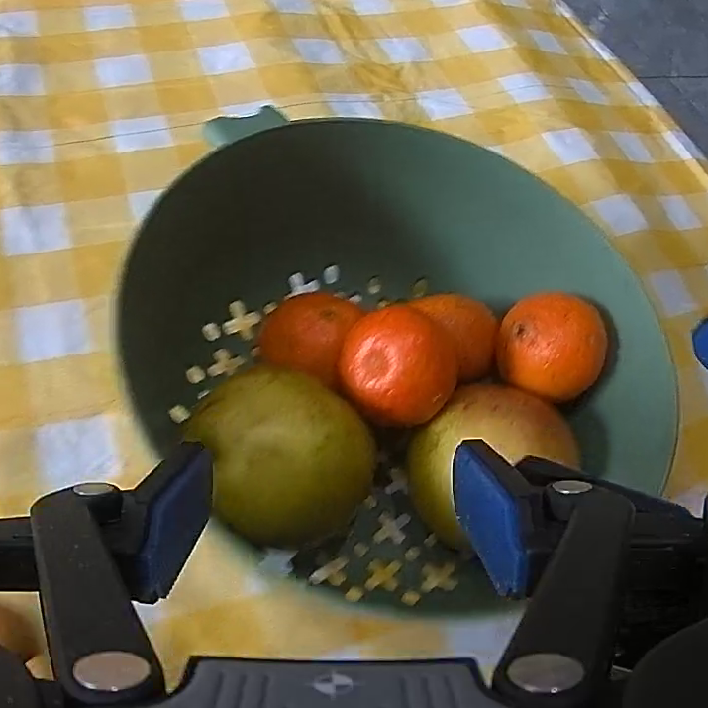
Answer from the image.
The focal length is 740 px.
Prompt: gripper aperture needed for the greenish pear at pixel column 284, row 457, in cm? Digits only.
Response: 6.4

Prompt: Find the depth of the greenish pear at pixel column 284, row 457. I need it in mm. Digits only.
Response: 226

